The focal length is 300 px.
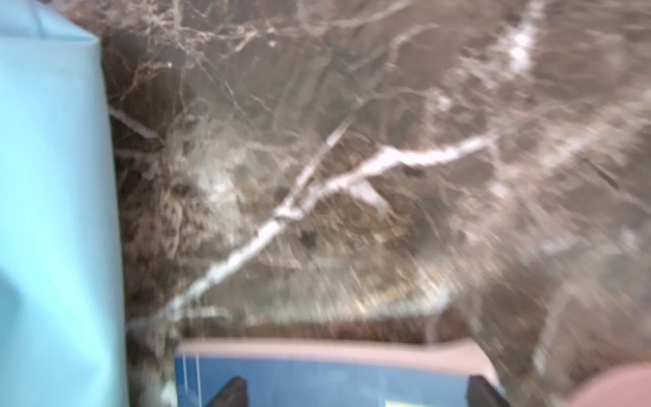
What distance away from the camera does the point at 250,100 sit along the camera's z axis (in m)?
0.12

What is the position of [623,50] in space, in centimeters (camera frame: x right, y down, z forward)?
(12.0, -5.8, 10.7)

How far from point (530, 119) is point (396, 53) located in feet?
0.20

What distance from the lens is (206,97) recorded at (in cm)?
12.2

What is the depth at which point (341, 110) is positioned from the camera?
11.9 centimetres

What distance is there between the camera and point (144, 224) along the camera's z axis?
0.434 feet

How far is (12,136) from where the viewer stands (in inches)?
3.74

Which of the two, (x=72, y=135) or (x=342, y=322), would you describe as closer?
(x=72, y=135)

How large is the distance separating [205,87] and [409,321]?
125 millimetres

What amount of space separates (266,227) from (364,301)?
52 mm

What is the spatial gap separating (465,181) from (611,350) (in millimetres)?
103

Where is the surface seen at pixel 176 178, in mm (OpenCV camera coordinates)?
(-60, -10, 128)

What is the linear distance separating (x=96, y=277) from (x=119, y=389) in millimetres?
42

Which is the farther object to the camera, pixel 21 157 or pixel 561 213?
pixel 561 213

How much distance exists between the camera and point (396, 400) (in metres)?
0.12

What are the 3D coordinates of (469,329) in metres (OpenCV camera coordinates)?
(0.065, 0.053, 0.129)

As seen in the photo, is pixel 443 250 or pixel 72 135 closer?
pixel 72 135

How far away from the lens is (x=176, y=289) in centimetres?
13.6

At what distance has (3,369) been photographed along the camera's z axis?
0.338 feet

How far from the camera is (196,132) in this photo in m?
0.12

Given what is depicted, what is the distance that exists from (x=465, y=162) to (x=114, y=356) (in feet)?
0.47
